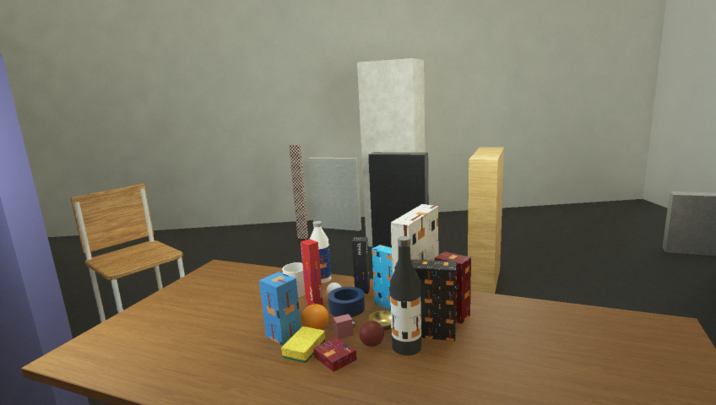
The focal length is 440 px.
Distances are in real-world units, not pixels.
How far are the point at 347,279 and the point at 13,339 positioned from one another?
4.567ft

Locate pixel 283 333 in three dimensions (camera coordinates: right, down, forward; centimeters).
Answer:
(-20.0, 35.2, 118.0)

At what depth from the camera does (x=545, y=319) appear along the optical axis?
1.243 meters

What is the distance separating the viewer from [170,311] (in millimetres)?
1403

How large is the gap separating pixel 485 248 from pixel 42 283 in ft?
7.596

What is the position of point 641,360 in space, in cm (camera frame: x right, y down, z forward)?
(67.2, 37.6, 104.4)

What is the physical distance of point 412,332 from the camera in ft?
3.600

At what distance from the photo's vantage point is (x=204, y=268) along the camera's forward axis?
173.1 cm

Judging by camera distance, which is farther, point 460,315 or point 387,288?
point 387,288

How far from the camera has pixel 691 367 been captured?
1.011m

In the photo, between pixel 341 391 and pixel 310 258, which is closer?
pixel 341 391

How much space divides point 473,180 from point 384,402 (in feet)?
6.474

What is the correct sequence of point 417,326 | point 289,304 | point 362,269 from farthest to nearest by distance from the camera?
1. point 362,269
2. point 289,304
3. point 417,326

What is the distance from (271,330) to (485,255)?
6.325ft

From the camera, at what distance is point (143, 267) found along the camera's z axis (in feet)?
8.313

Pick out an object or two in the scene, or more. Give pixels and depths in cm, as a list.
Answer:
- bottle (405,303): 107.4 cm
- box (334,353): 108.7 cm
- sponge (303,344): 112.8 cm
- ball (371,333): 112.6 cm

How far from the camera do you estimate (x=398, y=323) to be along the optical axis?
1.096 metres

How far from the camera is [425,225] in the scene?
49.76 inches
